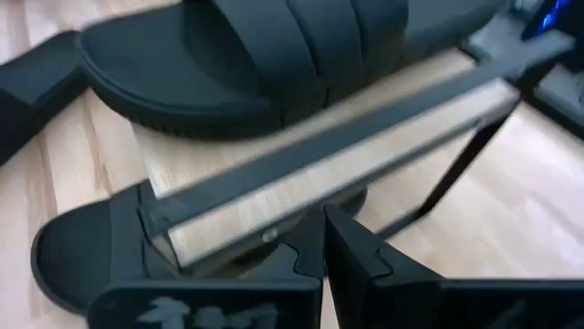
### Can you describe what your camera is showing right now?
A black slide sandal rests on a small rack with a pale board and dark metal frame, with more black footwear on the light wood-look floor around it and your gripper at the bottom of the view.

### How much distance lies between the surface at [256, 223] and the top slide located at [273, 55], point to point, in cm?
6.5 centimetres

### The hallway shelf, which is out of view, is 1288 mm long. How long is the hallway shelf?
1288 mm

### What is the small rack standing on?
The light wood-look floor

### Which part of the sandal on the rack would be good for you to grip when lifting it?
The wide strap

